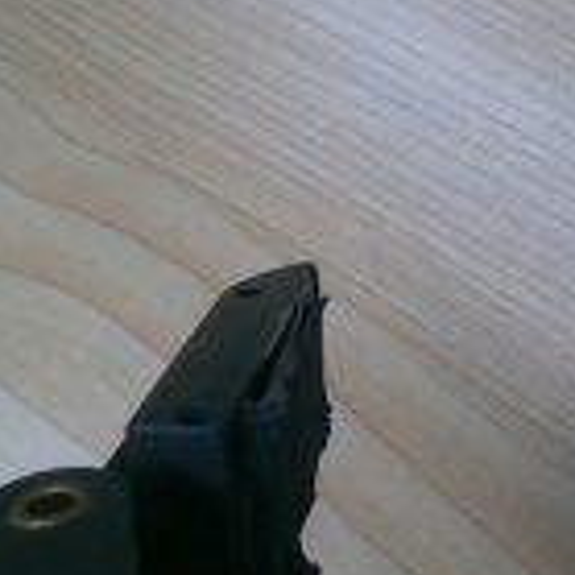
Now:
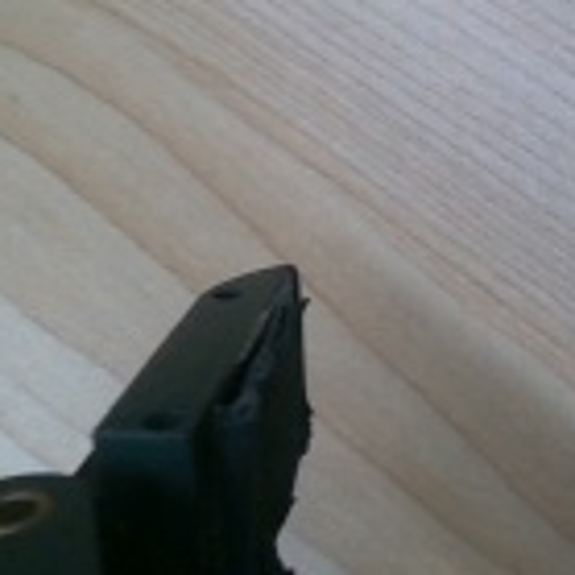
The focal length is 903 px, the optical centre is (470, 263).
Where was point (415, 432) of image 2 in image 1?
[481, 568]
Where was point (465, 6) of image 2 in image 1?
[503, 161]
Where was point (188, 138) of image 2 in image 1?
hidden
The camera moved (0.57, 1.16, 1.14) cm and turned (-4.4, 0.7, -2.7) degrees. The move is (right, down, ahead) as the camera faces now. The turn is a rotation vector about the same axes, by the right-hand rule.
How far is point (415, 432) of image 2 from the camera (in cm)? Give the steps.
In image 1: (481, 568)
Lens distortion: small
With the camera's turn undone = (481, 568) rotated by (4.4, -0.7, 2.7) degrees = (457, 492)
Disparity in y = 492 − 432 = 60 px
Pixels from centre = 492 − 263 = 229 px
Depth = (focal length × move down − pixels from centre × move ahead) / disparity = (903 × 1.16 − 229 × 1.14) / 60 = (1047.48 − 261.06) / 60 = 786.42 / 60 = 13.1 cm
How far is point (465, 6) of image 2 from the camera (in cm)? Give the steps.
In image 1: (503, 161)
Lens distortion: small
With the camera's turn undone = (503, 161) rotated by (4.4, -0.7, 2.7) degrees = (499, 92)
Disparity in y = 92 − 6 = 86 px
Pixels from centre = 92 − 263 = -171 px
Depth = (focal length × move down − pixels from centre × move ahead) / disparity = (903 × 1.16 − (-171) × 1.14) / 86 = (1047.48 − (-194.94)) / 86 = 1242.42 / 86 = 14.4 cm
